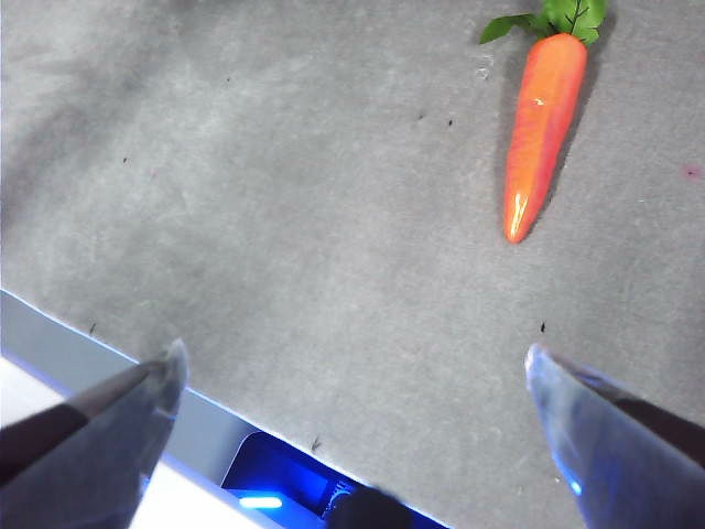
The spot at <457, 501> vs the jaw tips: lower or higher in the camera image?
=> In the camera image, the spot at <457, 501> appears lower than the jaw tips.
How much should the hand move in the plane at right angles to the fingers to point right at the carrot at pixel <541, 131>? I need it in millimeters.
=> The offset is 114 millimetres to the right and 36 millimetres up.
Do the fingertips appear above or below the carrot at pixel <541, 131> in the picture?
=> The fingertips appear below the carrot at pixel <541, 131> in the picture.
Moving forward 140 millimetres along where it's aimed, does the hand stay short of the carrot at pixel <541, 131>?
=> Yes.
